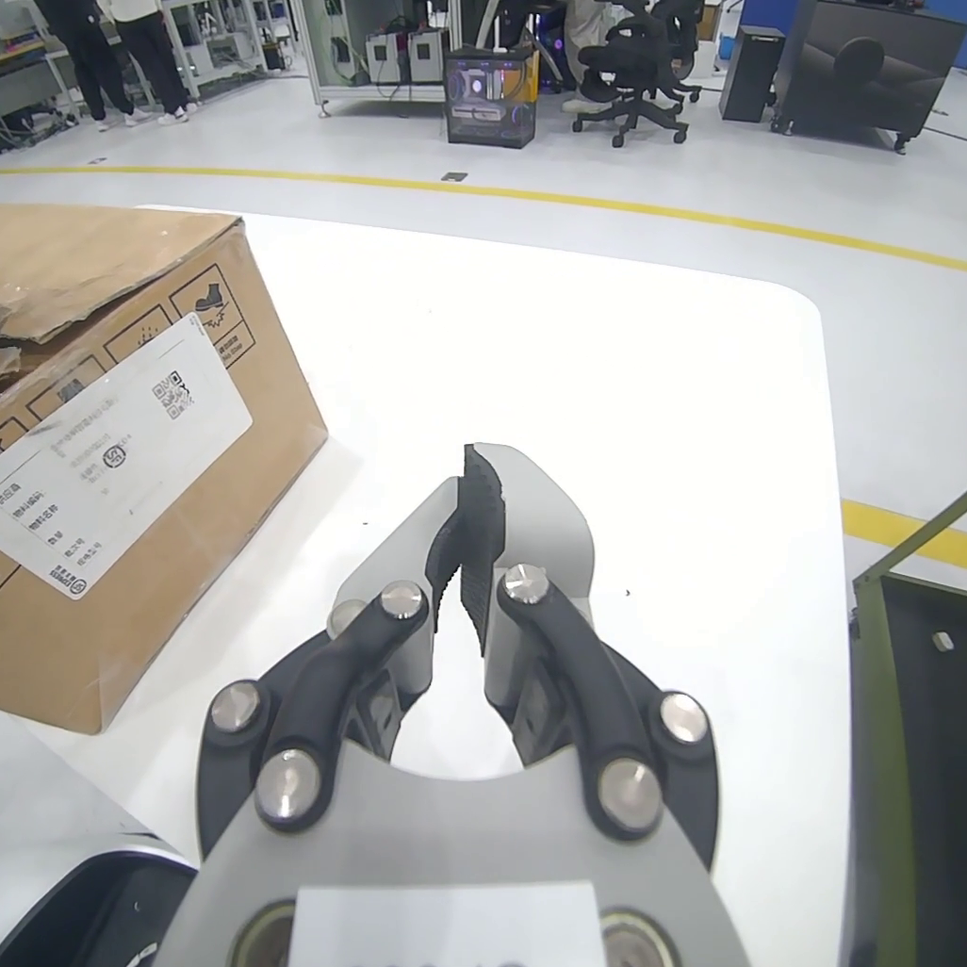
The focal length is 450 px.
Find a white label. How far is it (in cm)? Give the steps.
Pixel: (100, 455)
Endpoints: (6, 554), (226, 367)
Size in the image = √((226 − 6)² + (554 − 367)²) = 289 px
Actual size ≈ 12.2 cm
Depth = focal length × actual size / size in the image = 450 × 12.2 / 289 = 19.0 cm
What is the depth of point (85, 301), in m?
0.178
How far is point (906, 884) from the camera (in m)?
0.492
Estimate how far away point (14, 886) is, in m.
0.404
